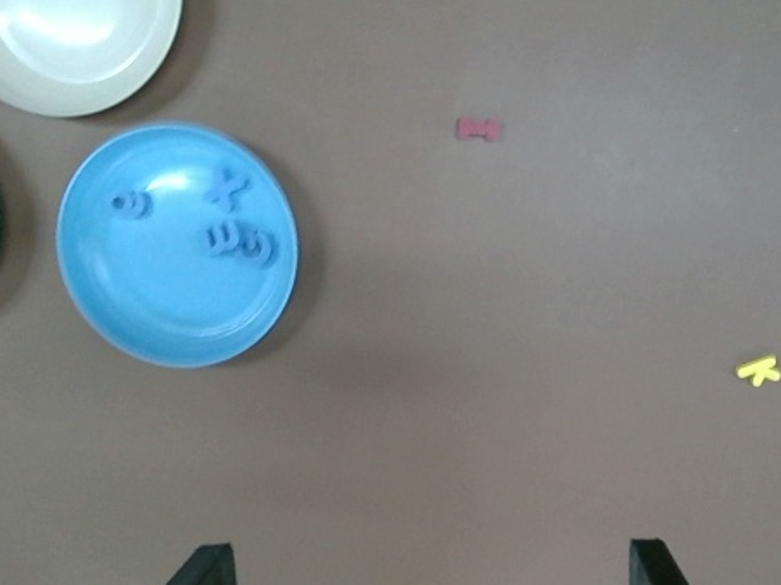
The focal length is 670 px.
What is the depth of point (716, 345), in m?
0.572
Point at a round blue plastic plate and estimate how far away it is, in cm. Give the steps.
Position in the image: (177, 237)
Opposite edges: (57, 245), (298, 245)
Apparent size = 298 − 57 = 241 px
Physical size ≈ 19.8 cm
Depth = focal length × physical size ÷ apparent size = 670 × 19.8 ÷ 241 = 55.0 cm
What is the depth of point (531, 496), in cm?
59.8
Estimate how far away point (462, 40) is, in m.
0.535
